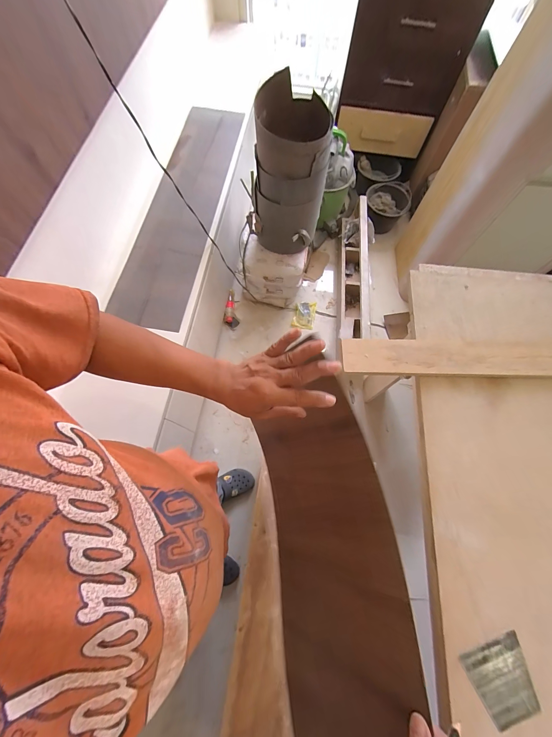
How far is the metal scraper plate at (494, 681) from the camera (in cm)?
42.7
